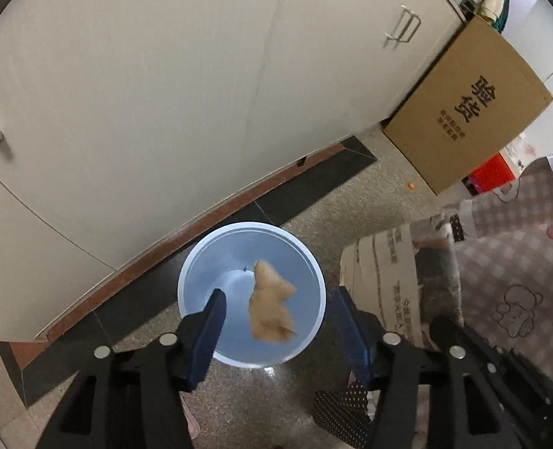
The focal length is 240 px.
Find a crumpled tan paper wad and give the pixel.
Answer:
(270, 304)

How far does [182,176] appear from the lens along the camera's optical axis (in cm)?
40.9

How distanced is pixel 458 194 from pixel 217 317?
4.856ft

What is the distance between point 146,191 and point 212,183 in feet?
0.567

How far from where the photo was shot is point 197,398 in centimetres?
46.1

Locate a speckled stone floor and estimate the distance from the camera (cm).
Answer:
(353,200), 82.5 cm

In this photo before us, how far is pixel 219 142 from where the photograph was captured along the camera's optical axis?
0.401 metres

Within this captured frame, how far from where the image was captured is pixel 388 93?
70.6cm

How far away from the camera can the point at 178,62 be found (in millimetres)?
206

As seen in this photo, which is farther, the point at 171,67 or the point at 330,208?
the point at 330,208

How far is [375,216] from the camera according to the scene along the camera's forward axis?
2.694ft

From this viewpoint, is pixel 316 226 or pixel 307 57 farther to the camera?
pixel 316 226

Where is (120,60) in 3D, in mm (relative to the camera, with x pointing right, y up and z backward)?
(-155, 166, -152)

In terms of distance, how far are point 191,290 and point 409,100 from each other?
1.124m

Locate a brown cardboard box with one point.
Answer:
(468,103)

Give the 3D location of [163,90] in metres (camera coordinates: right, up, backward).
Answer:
(-0.136, 0.164, -0.227)

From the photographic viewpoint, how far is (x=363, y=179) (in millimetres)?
880

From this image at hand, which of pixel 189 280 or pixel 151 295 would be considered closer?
pixel 189 280

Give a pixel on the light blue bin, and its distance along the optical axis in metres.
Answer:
[199, 261], 0.392 metres

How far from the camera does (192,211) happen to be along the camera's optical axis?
0.551 metres

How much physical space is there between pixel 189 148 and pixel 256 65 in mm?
173
